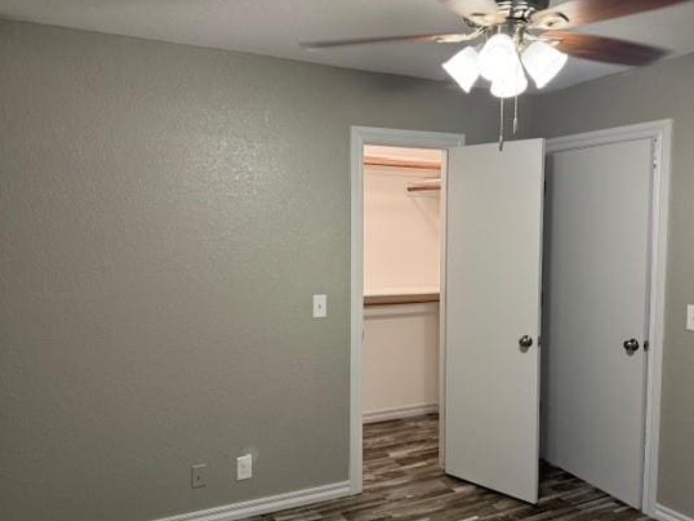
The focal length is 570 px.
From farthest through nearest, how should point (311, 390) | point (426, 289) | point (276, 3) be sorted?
point (426, 289)
point (311, 390)
point (276, 3)

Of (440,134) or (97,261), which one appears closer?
(97,261)

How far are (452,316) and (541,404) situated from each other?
87 centimetres

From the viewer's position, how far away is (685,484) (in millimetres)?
2750

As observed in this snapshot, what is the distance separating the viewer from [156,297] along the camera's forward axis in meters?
2.72

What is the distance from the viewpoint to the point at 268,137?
9.47ft

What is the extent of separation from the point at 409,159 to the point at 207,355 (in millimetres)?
2560

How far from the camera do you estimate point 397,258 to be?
475cm

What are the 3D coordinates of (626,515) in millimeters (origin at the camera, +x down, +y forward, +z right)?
(1342, 2940, 1471)

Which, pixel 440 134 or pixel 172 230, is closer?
pixel 172 230

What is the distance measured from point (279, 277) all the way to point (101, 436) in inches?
43.2

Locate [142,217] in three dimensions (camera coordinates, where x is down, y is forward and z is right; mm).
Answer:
(-201, 2668, -945)

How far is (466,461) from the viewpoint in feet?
11.0

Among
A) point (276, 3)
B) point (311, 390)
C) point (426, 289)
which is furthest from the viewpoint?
point (426, 289)

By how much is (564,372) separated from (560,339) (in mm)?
196

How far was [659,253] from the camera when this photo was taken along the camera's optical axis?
2.81 meters

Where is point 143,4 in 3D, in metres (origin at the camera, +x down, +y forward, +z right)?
(-0.99, 2.20, -0.78)

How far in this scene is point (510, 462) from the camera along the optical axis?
313 cm

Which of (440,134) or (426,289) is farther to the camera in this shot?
(426,289)

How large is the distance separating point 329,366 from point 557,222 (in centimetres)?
163

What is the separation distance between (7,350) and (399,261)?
297 cm

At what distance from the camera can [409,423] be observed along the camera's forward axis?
4366 millimetres

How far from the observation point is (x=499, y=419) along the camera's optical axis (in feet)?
10.4
